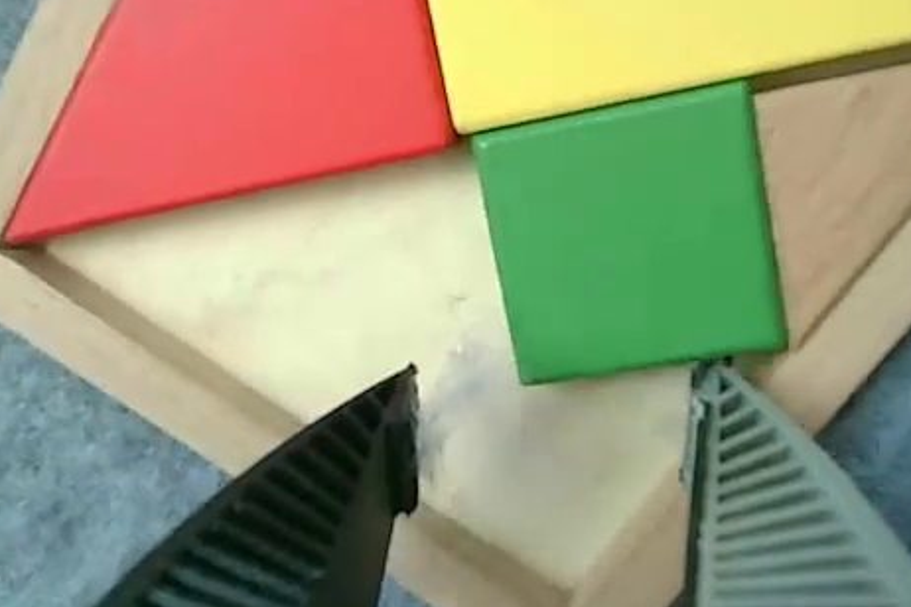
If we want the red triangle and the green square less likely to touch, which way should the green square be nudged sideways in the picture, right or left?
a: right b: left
a
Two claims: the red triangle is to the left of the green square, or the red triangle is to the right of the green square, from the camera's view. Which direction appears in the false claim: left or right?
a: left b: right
b
